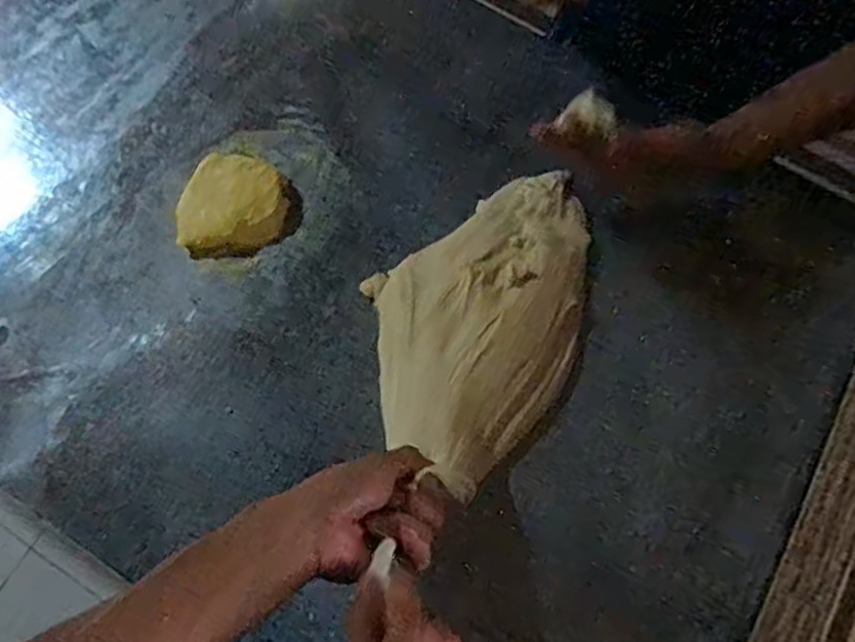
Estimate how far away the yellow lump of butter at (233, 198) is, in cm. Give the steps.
Opposite edges: (176, 204), (290, 204)
True size ≈ 10.3 cm
Size in pixels = 290 − 176 = 114 px
Focal length ≈ 630 px
Depth = focal length × true size ÷ size in pixels = 630 × 10.3 ÷ 114 = 56.9 cm
